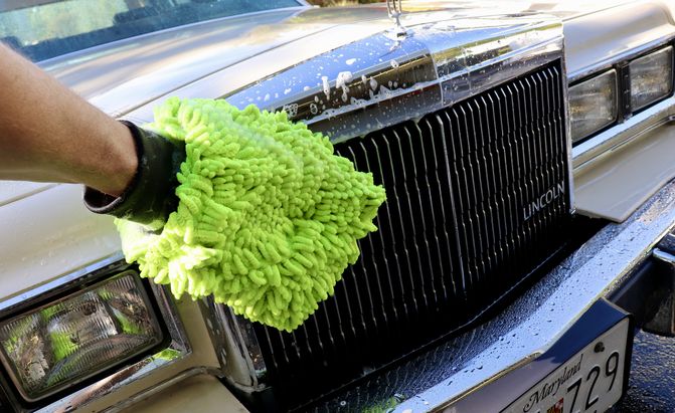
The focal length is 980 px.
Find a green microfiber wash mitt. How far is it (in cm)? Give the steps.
Pixel: (254, 213)
Edge pixels: (147, 127), (354, 261)
Apparent span = √((354 - 147)² + (261 - 127)²) = 247 px
True span ≈ 20.6 cm
Distance = focal length × true span / apparent span = 980 × 20.6 / 247 = 81.7 cm
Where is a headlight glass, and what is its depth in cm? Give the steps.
Pixel: (593, 105)
Edge pixels: (573, 142), (612, 69)
Apparent span = √((612 - 573)² + (142 - 69)²) = 83 px
True span ≈ 11.7 cm
Distance = focal length × true span / apparent span = 980 × 11.7 / 83 = 138.1 cm
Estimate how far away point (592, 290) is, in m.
1.15
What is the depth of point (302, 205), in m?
0.84
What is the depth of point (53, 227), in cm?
90.4
